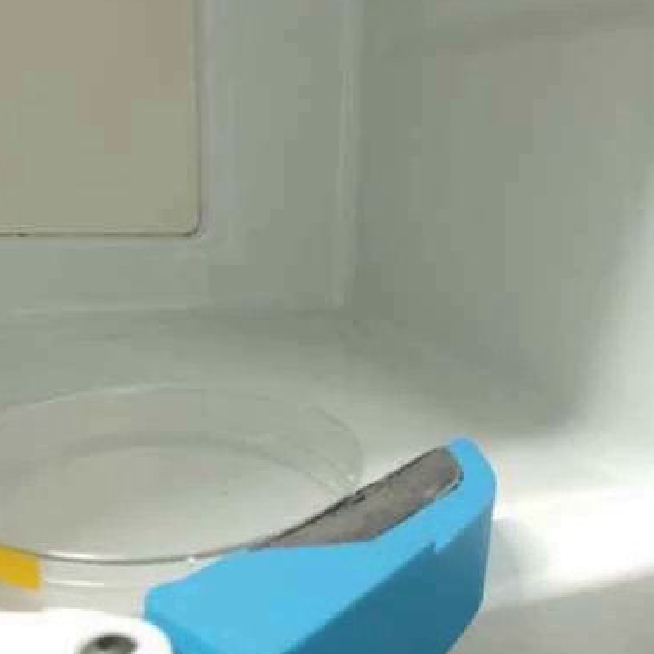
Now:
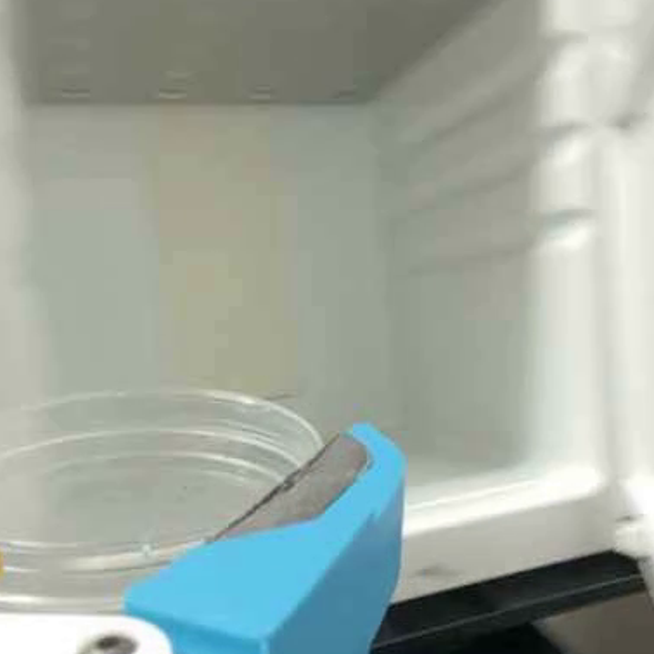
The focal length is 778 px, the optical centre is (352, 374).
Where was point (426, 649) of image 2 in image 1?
out of view
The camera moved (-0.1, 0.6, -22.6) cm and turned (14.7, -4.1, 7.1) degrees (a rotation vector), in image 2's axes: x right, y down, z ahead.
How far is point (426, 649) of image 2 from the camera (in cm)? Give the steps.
Same point in image 1: out of view, so can't triangulate
Depth by eye ≈ 35.1 cm
